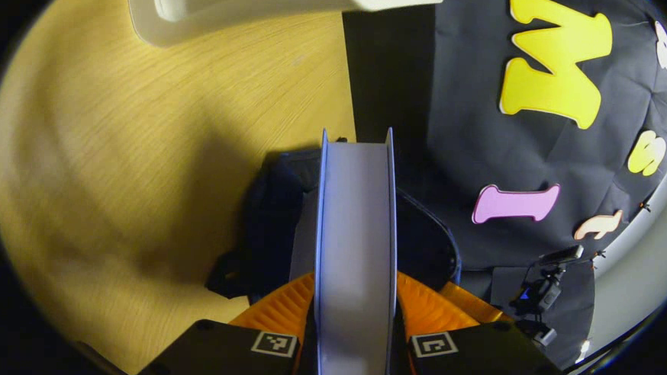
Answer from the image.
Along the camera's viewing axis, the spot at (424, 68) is 0.379 m out.
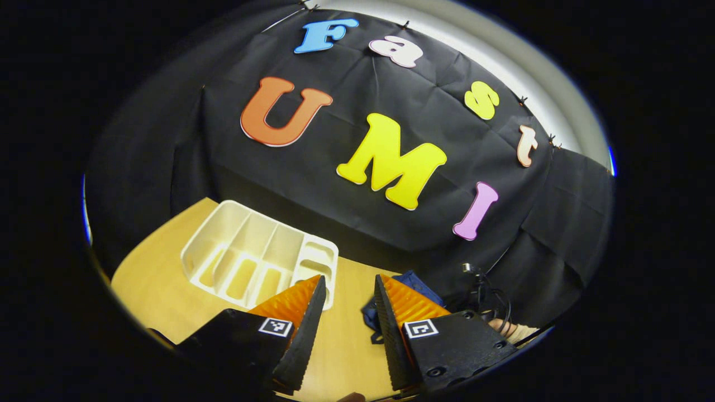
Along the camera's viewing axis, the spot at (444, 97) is 0.532 m out.
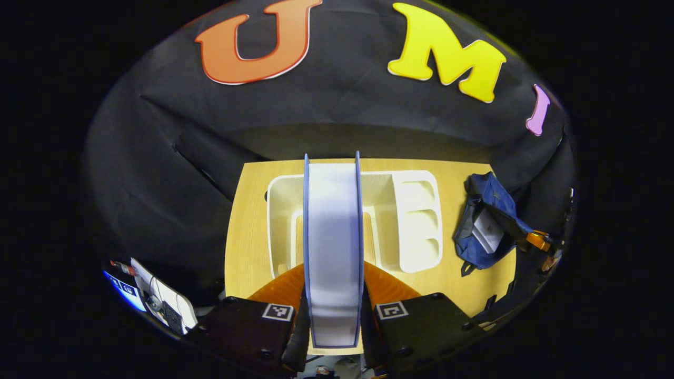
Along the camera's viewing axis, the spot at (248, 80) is 0.242 m out.
